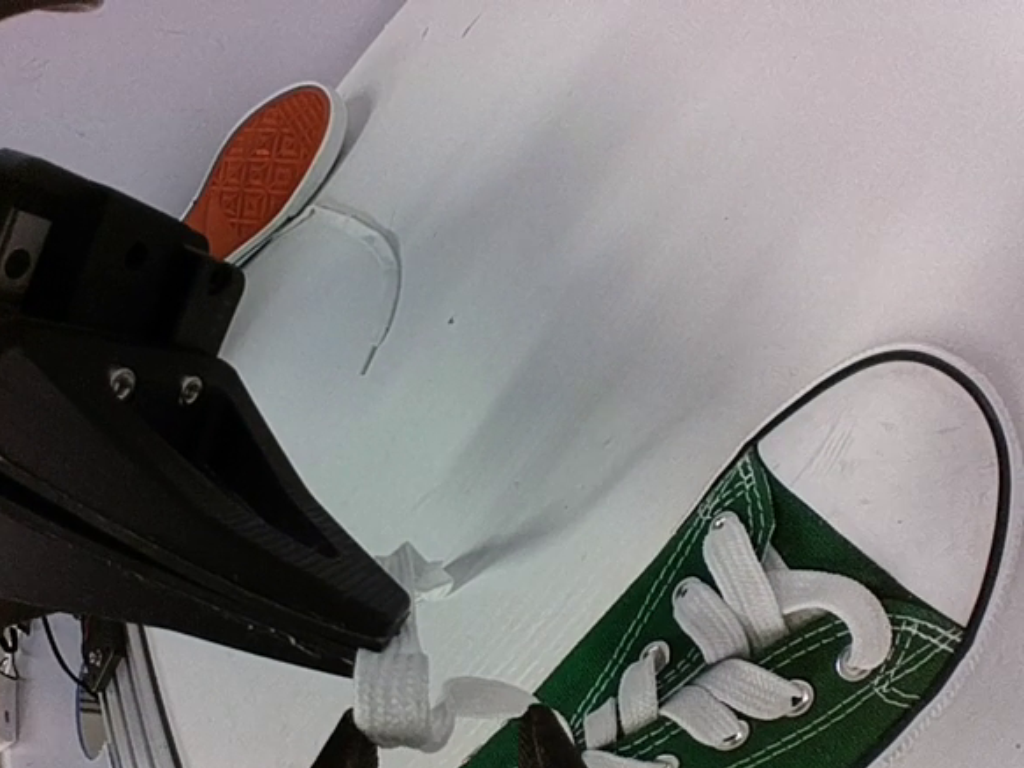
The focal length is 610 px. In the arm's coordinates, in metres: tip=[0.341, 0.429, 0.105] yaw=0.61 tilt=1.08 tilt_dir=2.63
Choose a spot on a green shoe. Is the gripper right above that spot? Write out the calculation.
Green shoe: at (807, 623)
Where the gripper would land: (463, 724)
Error right in the picture: about 0.050 m
Error up in the picture: about 0.014 m
Picture right, in the arm's axes = (cos(yaw), sin(yaw)) = (cos(0.61), sin(0.61)) = (0.820, 0.573)
Picture up, in the arm's axes = (-sin(yaw), cos(yaw)) = (-0.573, 0.820)
Move = error right * picture right + error up * picture up = 0.050 * (0.820, 0.573) + 0.014 * (-0.573, 0.820) = (0.033, 0.040) m
Target = tip + move = (0.341, 0.429) + (0.033, 0.040) = (0.374, 0.469) m
Length of the move = sqrt(0.033^2 + 0.040^2) = 0.052 m
Lined up (within 0.02 m)? 0.052 >= 0.02, so no
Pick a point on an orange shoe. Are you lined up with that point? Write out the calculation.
Orange shoe: at (280, 150)
Where the gripper would land: (463, 724)
Error right in the picture: about -0.215 m
Error up in the picture: about 0.377 m
Picture right, in the arm's axes = (cos(yaw), sin(yaw)) = (cos(0.61), sin(0.61)) = (0.820, 0.573)
Picture up, in the arm's axes = (-sin(yaw), cos(yaw)) = (-0.573, 0.820)
Move = error right * picture right + error up * picture up = -0.215 * (0.820, 0.573) + 0.377 * (-0.573, 0.820) = (-0.392, 0.186) m
Target = tip + move = (0.341, 0.429) + (-0.392, 0.186) = (-0.051, 0.615) m
Length of the move = sqrt((-0.392)^2 + 0.186^2) = 0.434 m
Lined up (within 0.02 m)? 0.434 >= 0.02, so no
